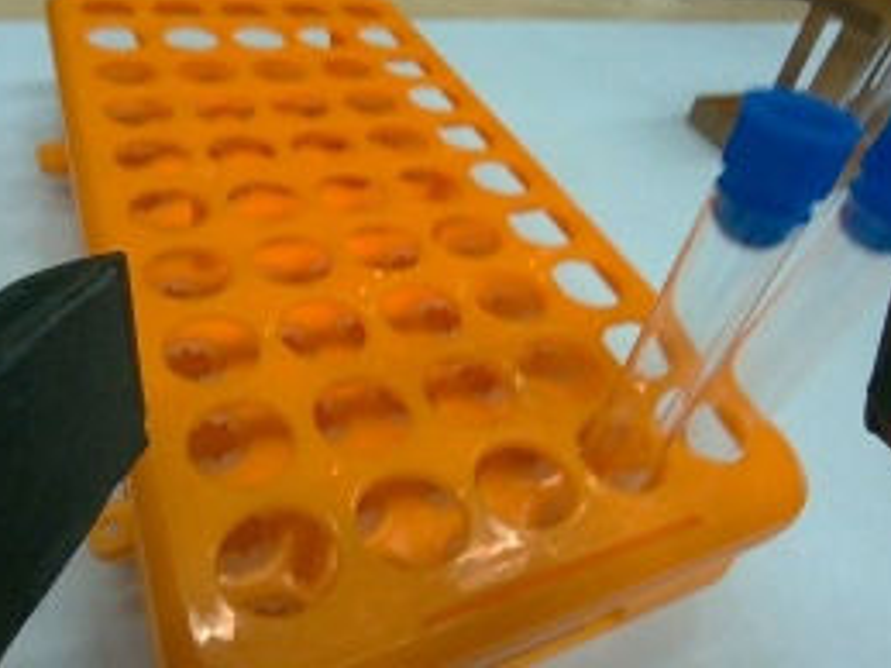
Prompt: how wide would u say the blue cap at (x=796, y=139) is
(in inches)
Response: 0.6 in

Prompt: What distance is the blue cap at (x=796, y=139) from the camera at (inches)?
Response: 3.8 in

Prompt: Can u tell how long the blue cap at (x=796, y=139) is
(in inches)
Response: 0.9 in

